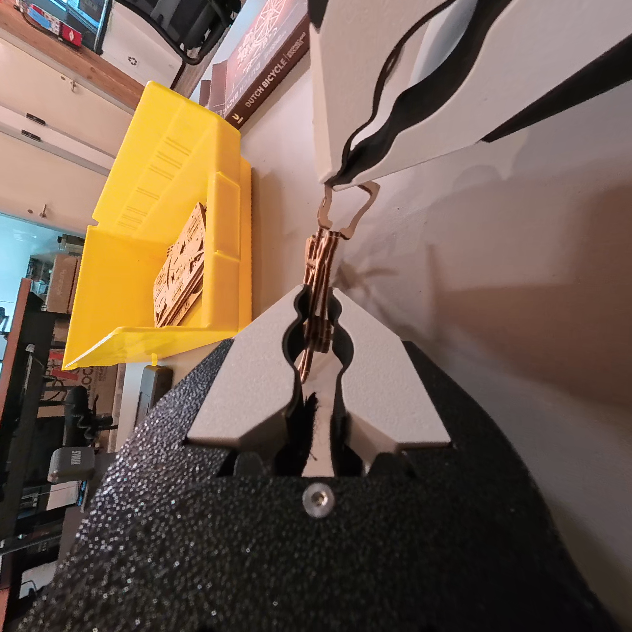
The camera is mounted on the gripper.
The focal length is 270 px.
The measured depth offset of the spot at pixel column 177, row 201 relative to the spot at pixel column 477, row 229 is 212 millimeters.
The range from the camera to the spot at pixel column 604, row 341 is 95 millimeters.
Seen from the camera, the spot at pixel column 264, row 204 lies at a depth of 263 millimeters.
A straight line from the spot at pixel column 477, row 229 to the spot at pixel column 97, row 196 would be 4636 millimeters long.
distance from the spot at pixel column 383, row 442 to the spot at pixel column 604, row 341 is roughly 94 millimeters
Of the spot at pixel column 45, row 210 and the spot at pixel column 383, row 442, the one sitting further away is the spot at pixel column 45, row 210.
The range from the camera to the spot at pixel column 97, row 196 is 3421 millimeters.
